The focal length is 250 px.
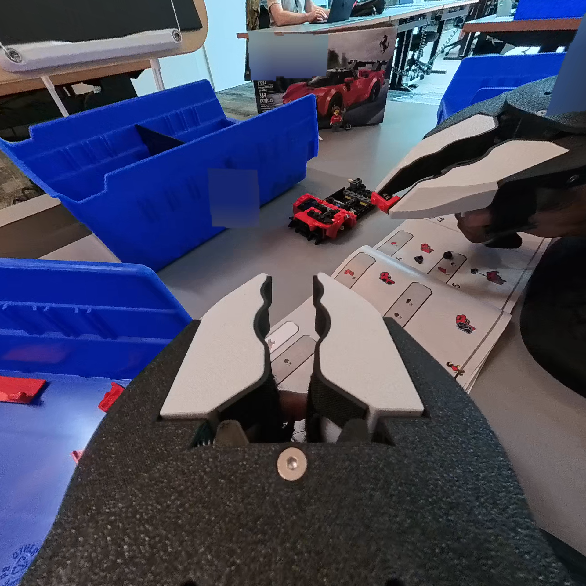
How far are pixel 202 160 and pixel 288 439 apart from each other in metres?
0.24

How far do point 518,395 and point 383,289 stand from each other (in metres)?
0.11

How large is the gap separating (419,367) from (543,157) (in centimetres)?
15.0

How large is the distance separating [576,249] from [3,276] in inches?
15.58

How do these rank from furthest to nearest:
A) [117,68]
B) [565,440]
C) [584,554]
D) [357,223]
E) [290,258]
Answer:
[117,68] → [357,223] → [290,258] → [565,440] → [584,554]

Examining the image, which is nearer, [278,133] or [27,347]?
[27,347]

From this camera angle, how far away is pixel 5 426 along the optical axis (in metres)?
0.16

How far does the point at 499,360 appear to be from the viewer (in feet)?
0.57

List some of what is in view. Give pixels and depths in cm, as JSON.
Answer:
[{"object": "divided bin", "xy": [152, 177], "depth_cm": 20.2}, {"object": "grey table", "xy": [241, 253], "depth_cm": 27.2}]

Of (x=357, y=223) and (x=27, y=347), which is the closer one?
(x=27, y=347)

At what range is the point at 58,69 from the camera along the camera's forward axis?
29.3 cm

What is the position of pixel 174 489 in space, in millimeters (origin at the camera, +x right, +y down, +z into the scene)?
(-22, 37, 47)

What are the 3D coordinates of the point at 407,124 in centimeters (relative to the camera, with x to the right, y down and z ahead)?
(24.0, -35.2, 51.4)

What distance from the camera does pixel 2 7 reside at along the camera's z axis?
0.25 m

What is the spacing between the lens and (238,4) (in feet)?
12.35

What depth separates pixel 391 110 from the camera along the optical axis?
592 millimetres

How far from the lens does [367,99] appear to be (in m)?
0.49

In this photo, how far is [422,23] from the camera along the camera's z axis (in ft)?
8.76
